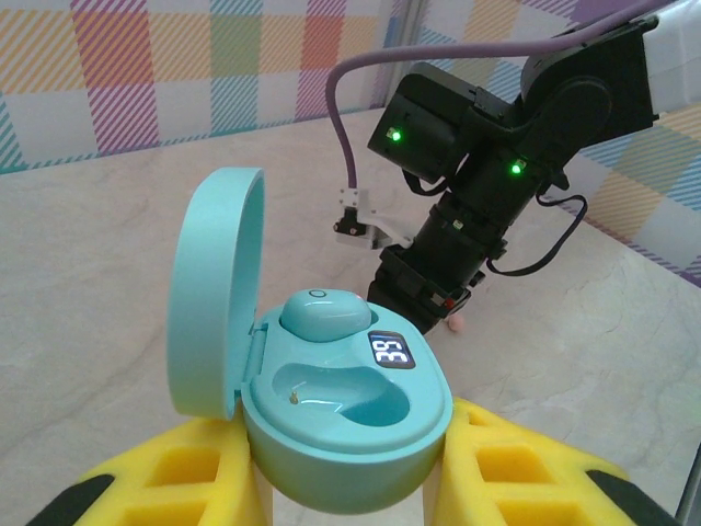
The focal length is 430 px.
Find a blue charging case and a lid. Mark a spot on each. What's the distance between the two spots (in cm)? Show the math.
Blue charging case: pixel (330, 438), depth ≈ 6.4 cm
Lid: pixel (215, 290), depth ≈ 5.5 cm
Offset in the image plane ≈ 2.7 cm
Depth offset = 6.4 - 5.5 = 0.9 cm
Total distance = √(offset in the image plane² + depth offset²) = √(2.7² + 0.9²) = 2.8 cm
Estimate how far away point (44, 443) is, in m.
0.293
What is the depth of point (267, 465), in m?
0.069
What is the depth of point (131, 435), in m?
0.309
